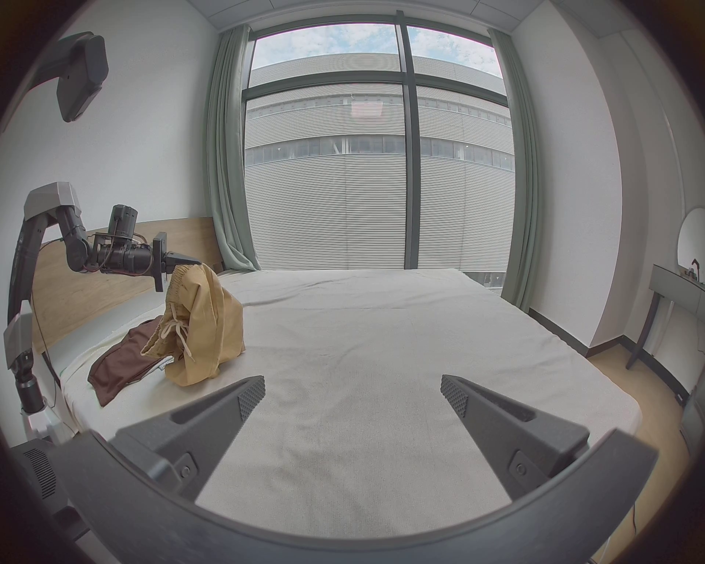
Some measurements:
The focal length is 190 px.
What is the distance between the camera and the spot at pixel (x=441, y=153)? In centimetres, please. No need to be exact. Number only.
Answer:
122
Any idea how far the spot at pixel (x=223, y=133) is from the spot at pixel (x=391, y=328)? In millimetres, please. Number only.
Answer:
1823
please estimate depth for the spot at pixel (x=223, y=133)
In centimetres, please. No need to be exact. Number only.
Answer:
108
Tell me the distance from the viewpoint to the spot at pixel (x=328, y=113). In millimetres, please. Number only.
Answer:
1226
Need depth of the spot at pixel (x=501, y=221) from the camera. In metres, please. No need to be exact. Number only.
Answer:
1.33
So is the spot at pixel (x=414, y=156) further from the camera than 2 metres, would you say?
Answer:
no
